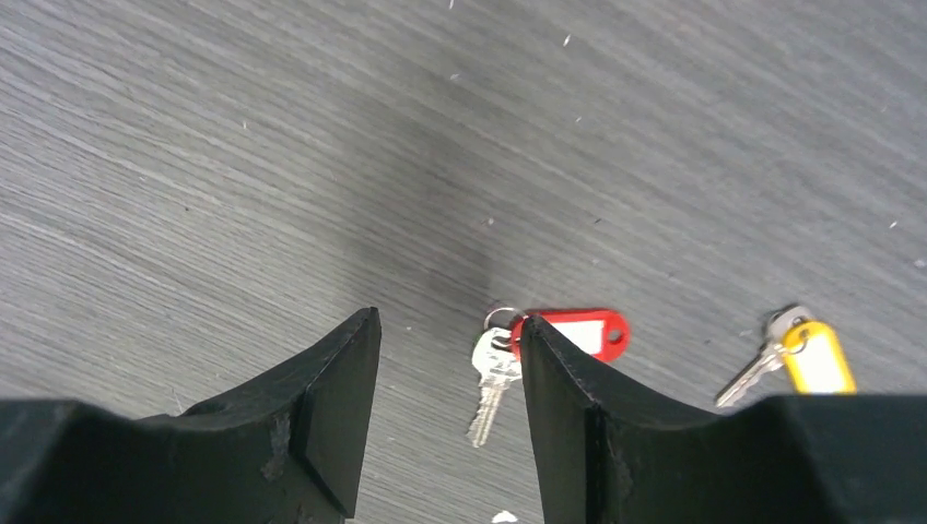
### Reading this image like a line of Arabic text, which would you reach first, the silver key near (767, 362) or the red tag near (597, 328)?
the silver key

### On a slide of this picture viewed from its reverse side, which way from the red tag near (597, 328) is the yellow tag near (812, 357), right or left?
left

### If a marble started at the yellow tag near (812, 357) and rolled straight toward the right edge of the photo, would it cross the photo's centre line?
no

